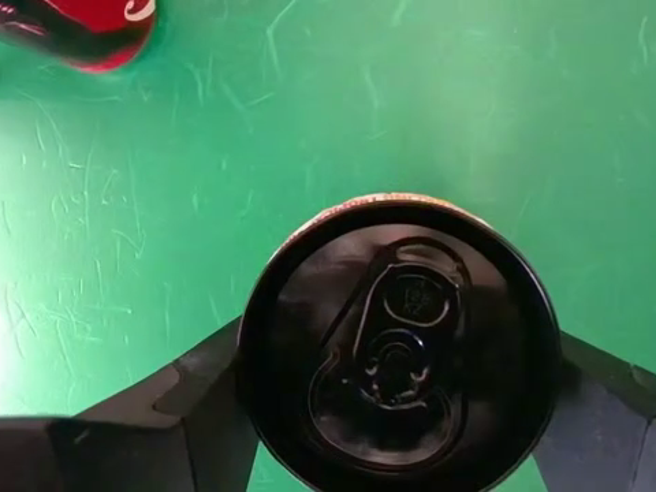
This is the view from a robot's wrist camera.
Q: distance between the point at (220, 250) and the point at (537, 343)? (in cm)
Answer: About 18.0 cm.
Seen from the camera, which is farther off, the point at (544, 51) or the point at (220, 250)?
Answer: The point at (220, 250).
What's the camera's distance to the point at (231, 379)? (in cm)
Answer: About 7.5 cm.
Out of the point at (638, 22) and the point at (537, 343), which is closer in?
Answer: The point at (537, 343).
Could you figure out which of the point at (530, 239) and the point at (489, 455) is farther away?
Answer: The point at (530, 239).
